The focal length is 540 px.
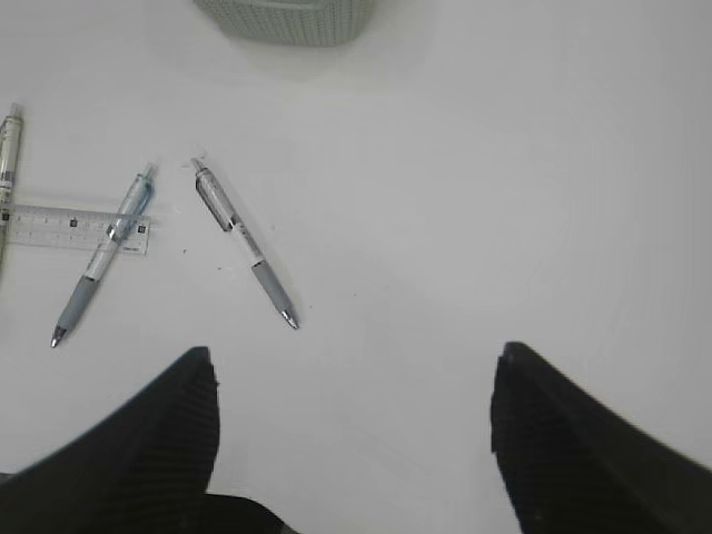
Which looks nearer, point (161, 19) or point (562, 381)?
point (562, 381)

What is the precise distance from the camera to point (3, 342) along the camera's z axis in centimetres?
40.4

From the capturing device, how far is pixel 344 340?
0.40 m

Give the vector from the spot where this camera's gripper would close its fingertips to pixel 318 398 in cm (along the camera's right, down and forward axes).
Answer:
(-2.7, 8.5, 27.4)

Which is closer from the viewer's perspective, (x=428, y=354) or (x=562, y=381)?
(x=562, y=381)

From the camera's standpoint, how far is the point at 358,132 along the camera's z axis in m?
0.42

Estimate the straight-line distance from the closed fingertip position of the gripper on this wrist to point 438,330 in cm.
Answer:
28.7

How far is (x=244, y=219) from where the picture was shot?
0.41m

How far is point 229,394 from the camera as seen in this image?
396 mm

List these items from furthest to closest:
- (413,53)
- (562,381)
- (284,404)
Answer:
(413,53) > (284,404) > (562,381)

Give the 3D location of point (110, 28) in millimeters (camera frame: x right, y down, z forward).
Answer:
(-195, -172, 434)

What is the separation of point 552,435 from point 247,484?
0.35m

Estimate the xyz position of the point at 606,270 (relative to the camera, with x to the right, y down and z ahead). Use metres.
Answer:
(0.182, 0.018, 0.402)

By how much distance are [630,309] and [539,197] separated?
4.08 inches

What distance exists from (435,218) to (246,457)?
220 millimetres

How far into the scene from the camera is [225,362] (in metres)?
0.40

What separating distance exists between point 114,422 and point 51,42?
17.45 inches

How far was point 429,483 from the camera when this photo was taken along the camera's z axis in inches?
15.21

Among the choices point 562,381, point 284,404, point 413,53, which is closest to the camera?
point 562,381

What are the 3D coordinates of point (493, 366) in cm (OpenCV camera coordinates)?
(9.8, 8.7, 39.5)

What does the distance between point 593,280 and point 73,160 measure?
400mm

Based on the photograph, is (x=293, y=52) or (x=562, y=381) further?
(x=293, y=52)

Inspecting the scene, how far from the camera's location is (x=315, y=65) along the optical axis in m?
0.43

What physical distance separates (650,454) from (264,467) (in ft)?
1.16

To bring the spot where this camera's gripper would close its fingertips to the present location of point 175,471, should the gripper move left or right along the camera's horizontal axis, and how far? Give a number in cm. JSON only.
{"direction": "left", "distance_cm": 3.0}

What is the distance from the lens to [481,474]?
38.6 centimetres

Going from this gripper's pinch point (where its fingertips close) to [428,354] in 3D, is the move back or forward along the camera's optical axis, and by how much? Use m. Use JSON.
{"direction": "forward", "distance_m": 0.276}
